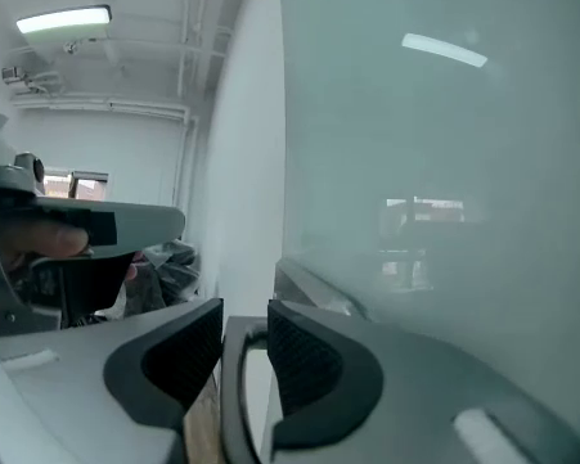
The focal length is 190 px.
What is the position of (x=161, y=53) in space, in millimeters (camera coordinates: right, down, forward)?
(-1835, -2758, 1818)

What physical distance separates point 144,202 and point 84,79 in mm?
2675

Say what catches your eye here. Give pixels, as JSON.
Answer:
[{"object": "ceiling panel", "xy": [66, 18]}]

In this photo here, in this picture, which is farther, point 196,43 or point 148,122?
point 148,122

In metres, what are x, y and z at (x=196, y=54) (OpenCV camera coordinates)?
(-1.200, -2.511, 1.866)

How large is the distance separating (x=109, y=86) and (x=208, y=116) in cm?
193.9

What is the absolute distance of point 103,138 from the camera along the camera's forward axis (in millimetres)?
2051

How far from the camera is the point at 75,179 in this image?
1.98m

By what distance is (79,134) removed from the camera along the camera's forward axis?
71.05 inches

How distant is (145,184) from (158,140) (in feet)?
2.58

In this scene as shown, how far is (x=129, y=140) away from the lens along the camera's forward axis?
227.9cm

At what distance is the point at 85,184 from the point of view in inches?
82.32

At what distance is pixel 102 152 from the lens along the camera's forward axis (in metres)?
2.08

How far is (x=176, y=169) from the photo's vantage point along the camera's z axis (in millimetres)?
2708

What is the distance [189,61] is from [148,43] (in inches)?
39.46

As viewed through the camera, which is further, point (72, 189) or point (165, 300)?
point (72, 189)

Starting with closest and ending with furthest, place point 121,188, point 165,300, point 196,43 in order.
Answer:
point 165,300
point 196,43
point 121,188

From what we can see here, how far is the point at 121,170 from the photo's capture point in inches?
90.23
